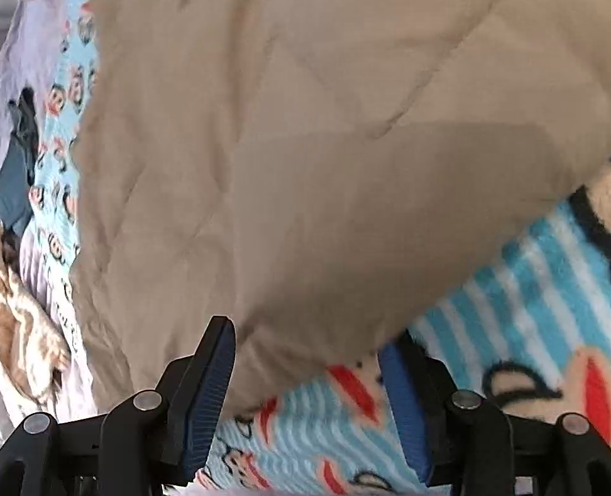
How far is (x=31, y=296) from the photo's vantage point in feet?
2.978

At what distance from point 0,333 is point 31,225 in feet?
1.134

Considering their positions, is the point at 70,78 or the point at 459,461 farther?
the point at 70,78

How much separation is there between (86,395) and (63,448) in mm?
923

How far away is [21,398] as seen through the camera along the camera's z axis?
0.798m

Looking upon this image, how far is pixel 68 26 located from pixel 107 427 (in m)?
0.675

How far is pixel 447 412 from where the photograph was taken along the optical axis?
0.075m

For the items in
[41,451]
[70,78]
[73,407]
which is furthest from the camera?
[73,407]

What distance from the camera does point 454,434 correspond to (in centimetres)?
7.1

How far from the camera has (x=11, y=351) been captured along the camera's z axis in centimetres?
85.9

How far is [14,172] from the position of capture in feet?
2.968

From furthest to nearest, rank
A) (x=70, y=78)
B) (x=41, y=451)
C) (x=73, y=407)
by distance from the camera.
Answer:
(x=73, y=407)
(x=70, y=78)
(x=41, y=451)

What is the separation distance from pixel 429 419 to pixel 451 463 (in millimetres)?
12

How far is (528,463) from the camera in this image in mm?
64

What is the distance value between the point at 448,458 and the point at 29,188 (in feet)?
3.931

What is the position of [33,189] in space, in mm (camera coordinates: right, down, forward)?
(-614, -123, 708)

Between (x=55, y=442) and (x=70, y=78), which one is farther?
(x=70, y=78)

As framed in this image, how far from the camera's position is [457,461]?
0.210 ft

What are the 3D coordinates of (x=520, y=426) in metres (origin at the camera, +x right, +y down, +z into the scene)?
(0.049, 0.041, 0.071)

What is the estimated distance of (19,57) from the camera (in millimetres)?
952

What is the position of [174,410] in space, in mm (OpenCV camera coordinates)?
(-29, 37, 78)

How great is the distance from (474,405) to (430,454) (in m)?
0.016
